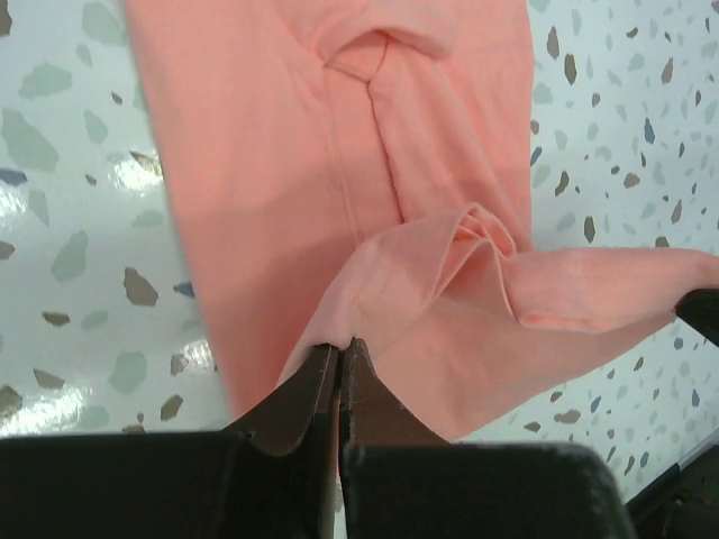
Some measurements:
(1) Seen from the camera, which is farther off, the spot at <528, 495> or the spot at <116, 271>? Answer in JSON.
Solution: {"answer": "spot at <116, 271>"}
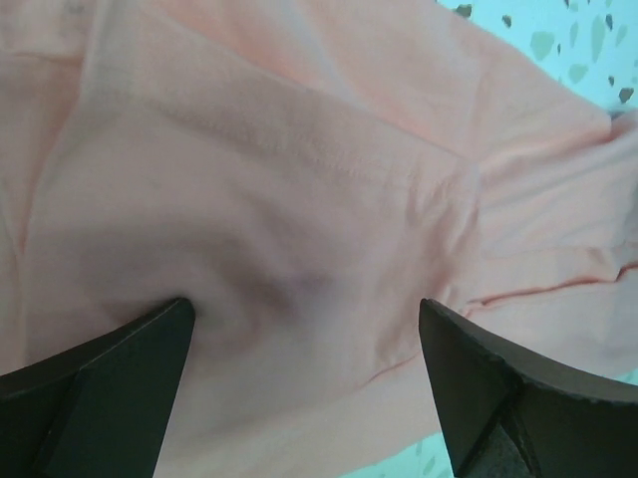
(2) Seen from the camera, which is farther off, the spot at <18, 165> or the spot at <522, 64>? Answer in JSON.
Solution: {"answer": "spot at <522, 64>"}
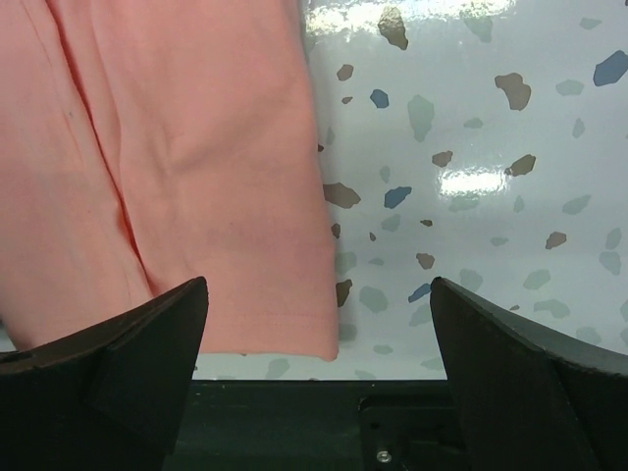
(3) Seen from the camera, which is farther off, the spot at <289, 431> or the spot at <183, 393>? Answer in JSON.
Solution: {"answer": "spot at <289, 431>"}
